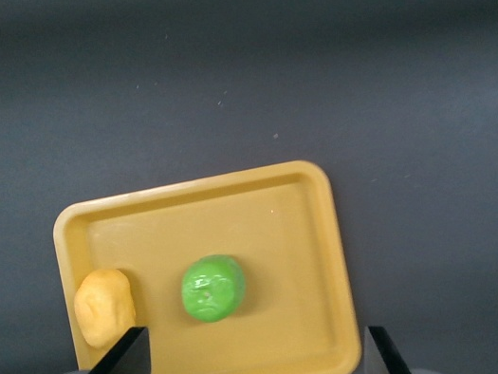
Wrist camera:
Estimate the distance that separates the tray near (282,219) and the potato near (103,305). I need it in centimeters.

Approximately 22.2 centimeters

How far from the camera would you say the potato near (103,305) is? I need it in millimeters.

Approximately 395 millimeters

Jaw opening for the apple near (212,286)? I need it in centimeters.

Approximately 6.8 centimeters

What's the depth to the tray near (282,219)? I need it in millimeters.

Approximately 454 millimeters

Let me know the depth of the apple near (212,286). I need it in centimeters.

Approximately 38.2 centimeters

